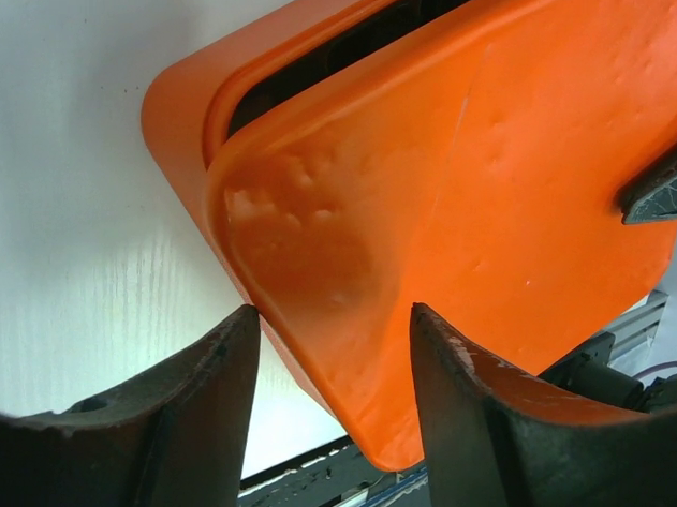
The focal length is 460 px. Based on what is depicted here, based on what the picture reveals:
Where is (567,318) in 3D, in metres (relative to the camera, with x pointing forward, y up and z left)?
(0.222, -0.032, -0.110)

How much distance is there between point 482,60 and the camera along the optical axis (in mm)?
128

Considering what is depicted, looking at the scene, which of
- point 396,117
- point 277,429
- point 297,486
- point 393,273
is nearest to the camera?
point 396,117

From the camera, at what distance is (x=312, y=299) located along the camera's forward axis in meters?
0.14

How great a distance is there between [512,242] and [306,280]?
0.09 m

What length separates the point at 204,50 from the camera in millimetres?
157

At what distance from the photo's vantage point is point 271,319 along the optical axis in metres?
0.14

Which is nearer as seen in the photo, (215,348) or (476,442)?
(476,442)

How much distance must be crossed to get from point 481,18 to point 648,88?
83 mm

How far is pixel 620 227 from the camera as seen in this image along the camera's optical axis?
203 mm

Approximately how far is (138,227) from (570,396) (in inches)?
5.81

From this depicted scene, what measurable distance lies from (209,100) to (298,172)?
2.8cm

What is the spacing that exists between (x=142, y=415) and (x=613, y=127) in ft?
0.58

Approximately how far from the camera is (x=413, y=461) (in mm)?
206

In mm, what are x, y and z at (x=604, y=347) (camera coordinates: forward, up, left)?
(529, -109, -307)

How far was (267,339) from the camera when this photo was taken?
0.22 m

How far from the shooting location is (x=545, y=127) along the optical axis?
0.15m

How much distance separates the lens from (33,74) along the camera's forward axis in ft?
0.45

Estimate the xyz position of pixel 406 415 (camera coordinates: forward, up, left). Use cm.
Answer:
(18.7, -6.6, -2.7)

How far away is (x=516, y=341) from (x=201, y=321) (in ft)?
0.46

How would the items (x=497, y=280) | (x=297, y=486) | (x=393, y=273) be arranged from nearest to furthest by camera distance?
1. (x=393, y=273)
2. (x=497, y=280)
3. (x=297, y=486)

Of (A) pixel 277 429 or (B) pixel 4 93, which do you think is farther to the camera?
(A) pixel 277 429

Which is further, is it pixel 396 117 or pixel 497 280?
pixel 497 280
